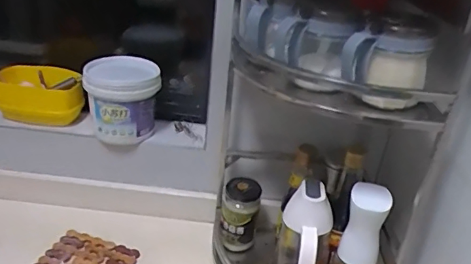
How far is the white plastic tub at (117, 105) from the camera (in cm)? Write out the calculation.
Opposite edges: (121, 55), (121, 145)
Real size ≈ 15.7 cm
Apparent size = 145 − 55 = 90 px
Focal length ≈ 460 px
Depth = focal length × real size / apparent size = 460 × 15.7 / 90 = 80.2 cm
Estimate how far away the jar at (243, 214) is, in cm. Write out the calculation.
Opposite edges: (244, 177), (235, 252)
Real size ≈ 12.8 cm
Apparent size = √((244 − 235)² + (252 − 177)²) = 76 px
Depth = focal length × real size / apparent size = 460 × 12.8 / 76 = 77.5 cm
